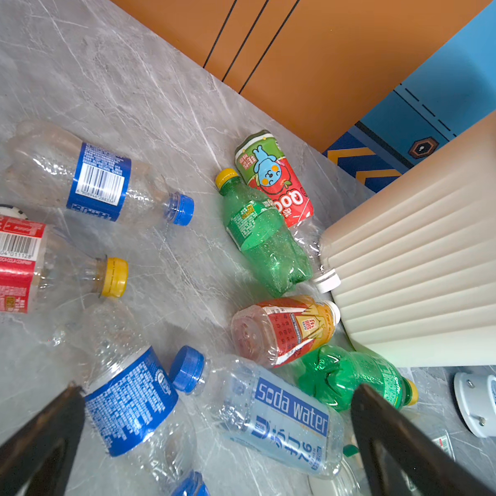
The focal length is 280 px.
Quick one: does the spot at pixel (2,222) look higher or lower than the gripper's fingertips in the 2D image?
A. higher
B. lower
A

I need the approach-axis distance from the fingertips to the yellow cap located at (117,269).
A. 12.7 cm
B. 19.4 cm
A

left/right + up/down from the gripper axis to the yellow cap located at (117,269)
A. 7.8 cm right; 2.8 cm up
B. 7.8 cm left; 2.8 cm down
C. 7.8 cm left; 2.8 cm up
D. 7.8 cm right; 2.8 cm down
B

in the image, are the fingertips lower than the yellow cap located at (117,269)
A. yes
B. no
A

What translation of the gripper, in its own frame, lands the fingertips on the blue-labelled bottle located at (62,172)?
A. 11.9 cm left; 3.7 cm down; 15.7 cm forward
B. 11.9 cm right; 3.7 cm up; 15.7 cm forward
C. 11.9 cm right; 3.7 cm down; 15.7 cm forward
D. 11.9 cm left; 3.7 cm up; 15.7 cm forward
D

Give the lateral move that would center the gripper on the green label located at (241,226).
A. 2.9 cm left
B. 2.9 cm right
B

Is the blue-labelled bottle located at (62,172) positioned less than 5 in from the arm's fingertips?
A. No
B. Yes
A

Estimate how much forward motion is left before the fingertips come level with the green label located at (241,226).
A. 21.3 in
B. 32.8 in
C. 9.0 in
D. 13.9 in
C

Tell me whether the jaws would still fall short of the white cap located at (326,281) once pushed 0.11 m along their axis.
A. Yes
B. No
A

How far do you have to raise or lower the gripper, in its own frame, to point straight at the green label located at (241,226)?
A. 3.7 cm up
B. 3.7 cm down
B

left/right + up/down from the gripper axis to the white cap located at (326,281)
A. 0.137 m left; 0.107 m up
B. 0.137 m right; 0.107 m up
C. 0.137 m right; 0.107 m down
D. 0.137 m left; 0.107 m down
C

